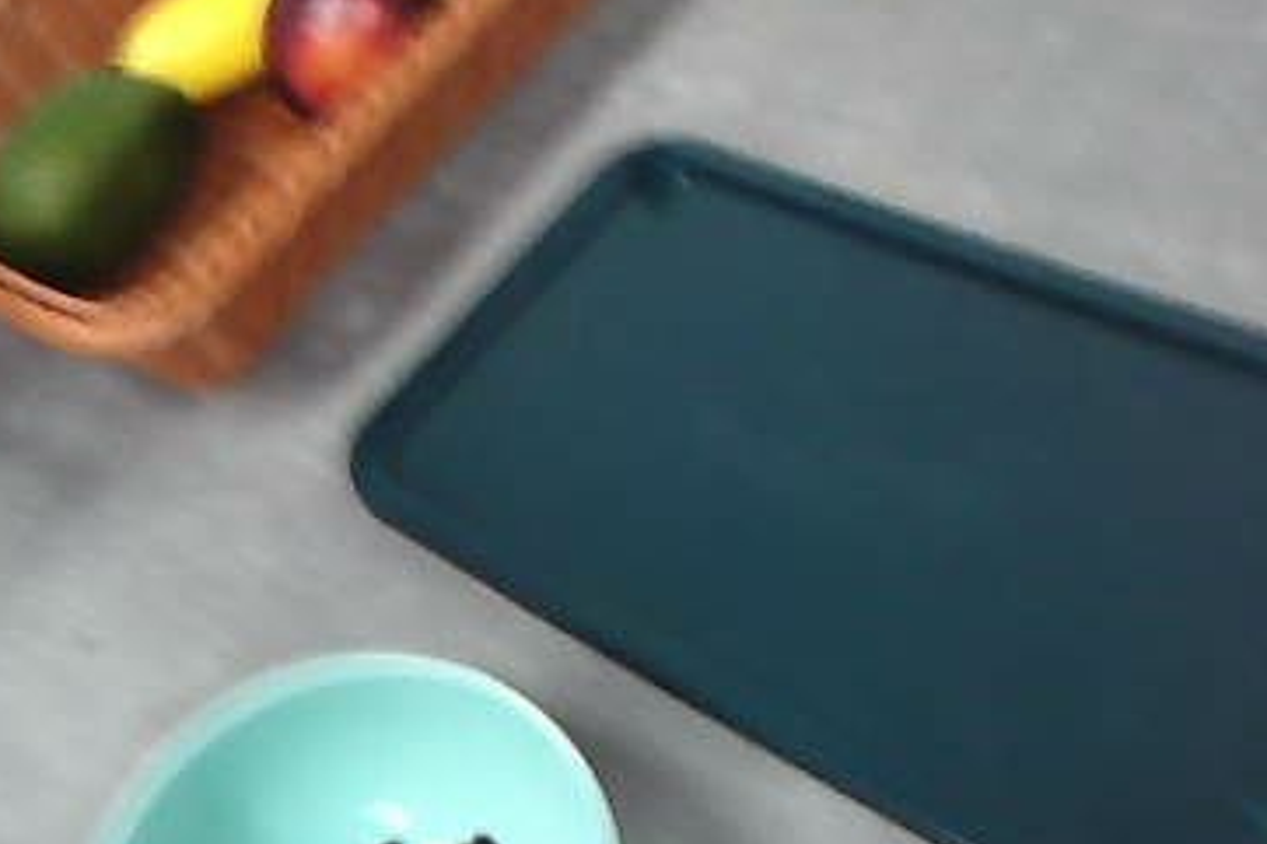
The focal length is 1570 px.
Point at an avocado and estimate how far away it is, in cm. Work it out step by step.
Position in the image: (89, 169)
Endpoints: (26, 117), (149, 231)
Size in the image = √((149 − 26)² + (231 − 117)²) = 168 px
Real size ≈ 5.3 cm
Distance from the camera = focal length × real size / size in the image = 1570 × 5.3 / 168 = 49.5 cm
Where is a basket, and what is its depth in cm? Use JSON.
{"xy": [288, 187], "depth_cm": 46.1}
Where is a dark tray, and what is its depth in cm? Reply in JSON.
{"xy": [1051, 555], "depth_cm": 39.1}
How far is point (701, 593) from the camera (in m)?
0.413
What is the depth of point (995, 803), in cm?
35.9
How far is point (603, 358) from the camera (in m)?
0.470
